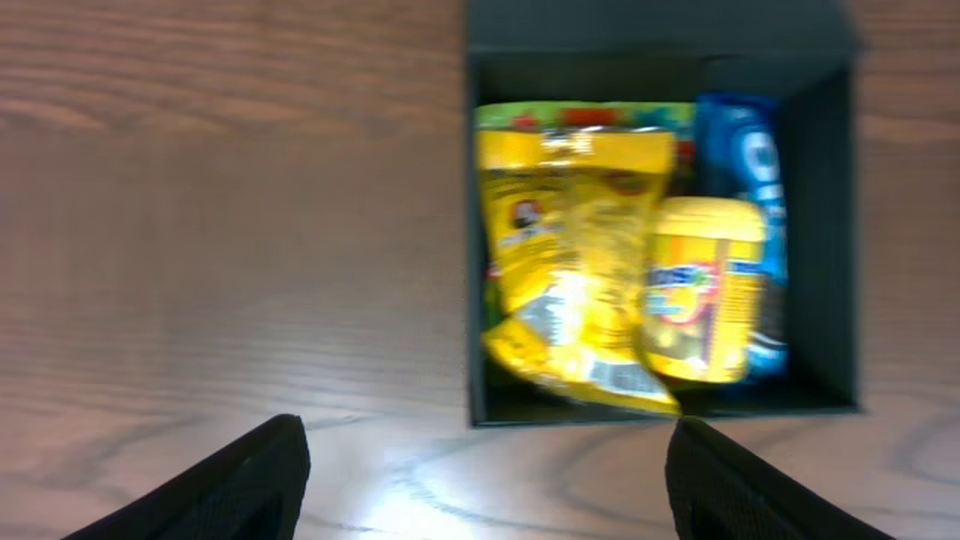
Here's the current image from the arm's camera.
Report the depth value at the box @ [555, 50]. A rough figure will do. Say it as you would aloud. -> two hundred thirty-one millimetres
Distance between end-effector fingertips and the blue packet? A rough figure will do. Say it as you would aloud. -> two hundred sixty-one millimetres
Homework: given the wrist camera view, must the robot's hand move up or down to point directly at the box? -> up
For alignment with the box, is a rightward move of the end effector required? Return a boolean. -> true
